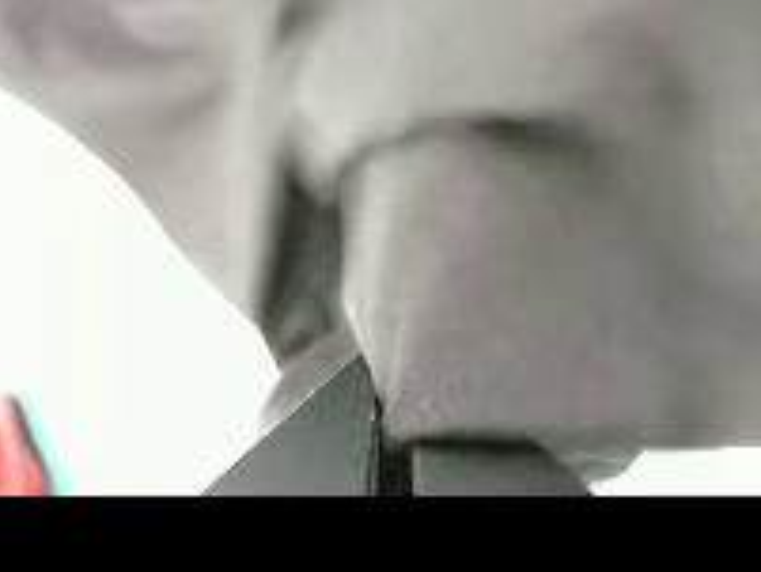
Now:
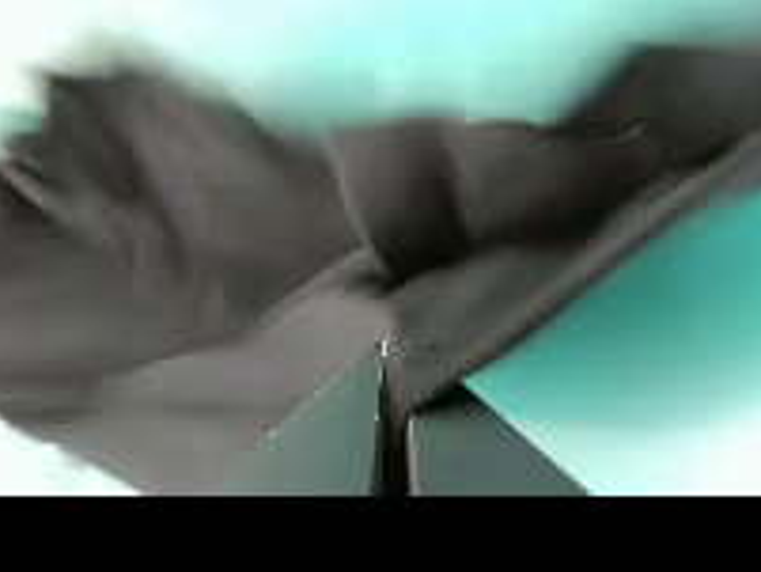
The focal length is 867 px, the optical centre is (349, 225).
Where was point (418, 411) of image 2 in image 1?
on the gripper
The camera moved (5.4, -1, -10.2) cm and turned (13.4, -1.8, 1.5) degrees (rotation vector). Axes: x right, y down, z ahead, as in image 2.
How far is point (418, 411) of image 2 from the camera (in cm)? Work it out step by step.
Same point in image 1: it moves with the camera, so can't triangulate
Depth ≈ 13.0 cm
